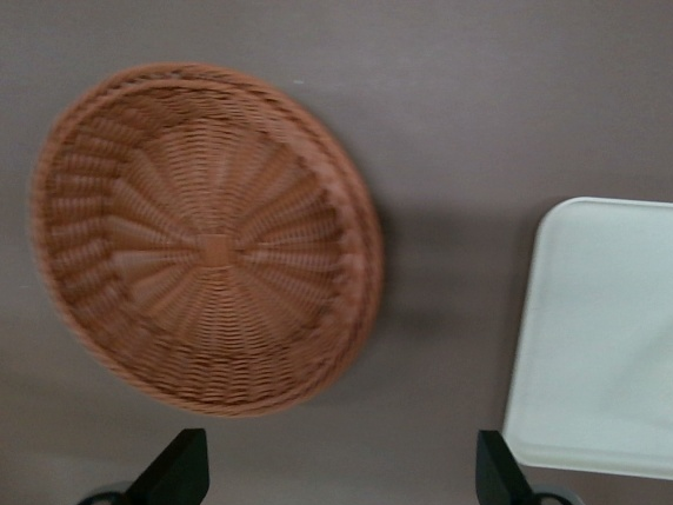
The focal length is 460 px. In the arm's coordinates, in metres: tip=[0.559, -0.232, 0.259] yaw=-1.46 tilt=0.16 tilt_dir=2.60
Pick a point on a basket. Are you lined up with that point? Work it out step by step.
Basket: pixel (205, 240)
Going straight down, the gripper lands at: (392, 263)
Gap right in the image ≈ -0.166 m
Gap up in the image ≈ 0.022 m
Image right, in the arm's axes = (cos(yaw), sin(yaw)) = (cos(-1.46), sin(-1.46)) = (0.111, -0.994)
Image up, in the arm's axes = (-sin(yaw), cos(yaw)) = (0.994, 0.111)
Move = gap right × image right + gap up × image up = -0.166 × (0.111, -0.994) + 0.022 × (0.994, 0.111) = (0.003, 0.167) m
Target = tip + move = (0.559, -0.232) + (0.003, 0.167) = (0.562, -0.065) m
Length of the move = √(0.003² + 0.167²) = 0.167 m
Lined up (within 0.02 m)? 0.167 ≥ 0.02, so no
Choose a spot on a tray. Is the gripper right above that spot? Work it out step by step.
Tray: pixel (611, 343)
Going straight down, the gripper lands at: (392, 263)
Gap right in the image ≈ 0.199 m
Gap up in the image ≈ -0.072 m
Image right, in the arm's axes = (cos(yaw), sin(yaw)) = (cos(-1.46), sin(-1.46)) = (0.111, -0.994)
Image up, in the arm's axes = (-sin(yaw), cos(yaw)) = (0.994, 0.111)
Move = gap right × image right + gap up × image up = 0.199 × (0.111, -0.994) + (-0.072) × (0.994, 0.111) = (-0.049, -0.206) m
Target = tip + move = (0.559, -0.232) + (-0.049, -0.206) = (0.510, -0.438) m
Length of the move = √((-0.049)² + (-0.206)²) = 0.212 m
Lined up (within 0.02 m)? 0.212 ≥ 0.02, so no
